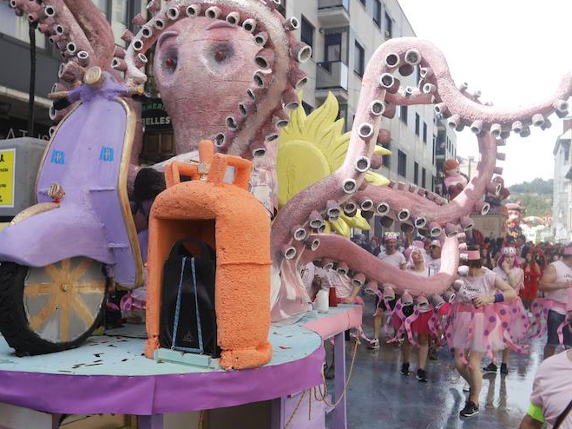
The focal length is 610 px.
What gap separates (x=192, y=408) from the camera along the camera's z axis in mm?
2808

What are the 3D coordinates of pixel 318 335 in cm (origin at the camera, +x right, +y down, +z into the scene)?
(20, 79, 392)

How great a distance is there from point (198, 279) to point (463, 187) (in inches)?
113

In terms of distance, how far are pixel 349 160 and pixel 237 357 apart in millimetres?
1733

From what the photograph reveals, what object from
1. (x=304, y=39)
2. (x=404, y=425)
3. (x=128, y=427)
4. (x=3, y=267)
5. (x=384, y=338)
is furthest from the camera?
(x=304, y=39)

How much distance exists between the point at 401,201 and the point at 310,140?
1.48m

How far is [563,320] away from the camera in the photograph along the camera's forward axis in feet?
24.9

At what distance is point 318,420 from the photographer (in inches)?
180

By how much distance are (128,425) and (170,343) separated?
1186mm

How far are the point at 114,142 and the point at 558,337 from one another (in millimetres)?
6209

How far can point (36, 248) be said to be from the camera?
2.98 meters

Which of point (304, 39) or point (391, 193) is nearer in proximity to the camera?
point (391, 193)

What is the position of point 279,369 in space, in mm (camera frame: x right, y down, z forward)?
(-41, 796, 3078)

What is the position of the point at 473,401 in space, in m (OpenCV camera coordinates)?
(1.91, 1.93, 6.30)

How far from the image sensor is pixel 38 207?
334cm

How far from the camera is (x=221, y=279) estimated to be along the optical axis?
2.93 m

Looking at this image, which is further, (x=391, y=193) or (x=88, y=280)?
(x=391, y=193)

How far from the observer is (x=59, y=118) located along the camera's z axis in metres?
4.29

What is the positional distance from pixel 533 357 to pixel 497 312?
307cm

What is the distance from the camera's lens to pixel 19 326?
116 inches

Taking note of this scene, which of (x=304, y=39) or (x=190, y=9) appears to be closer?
(x=190, y=9)

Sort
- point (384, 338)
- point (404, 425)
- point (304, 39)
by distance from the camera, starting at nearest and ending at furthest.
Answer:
1. point (404, 425)
2. point (384, 338)
3. point (304, 39)

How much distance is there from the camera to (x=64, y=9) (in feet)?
13.9
